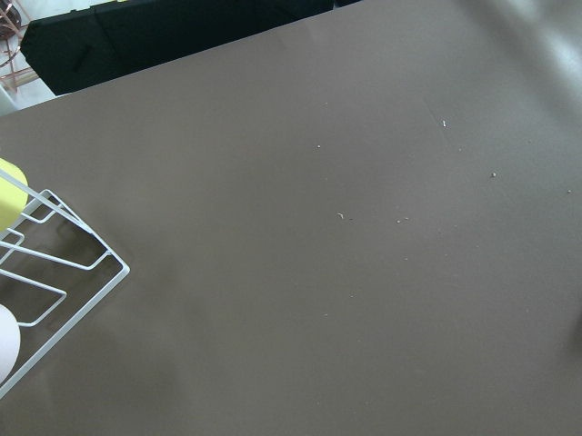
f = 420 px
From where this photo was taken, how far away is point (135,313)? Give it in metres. I'd say 0.415m.
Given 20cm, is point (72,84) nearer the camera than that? No
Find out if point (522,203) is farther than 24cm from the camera Yes
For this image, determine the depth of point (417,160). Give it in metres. About 0.467m.
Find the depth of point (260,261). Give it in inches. 17.0in.
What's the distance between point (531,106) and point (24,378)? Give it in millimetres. About 607mm, straight-line.
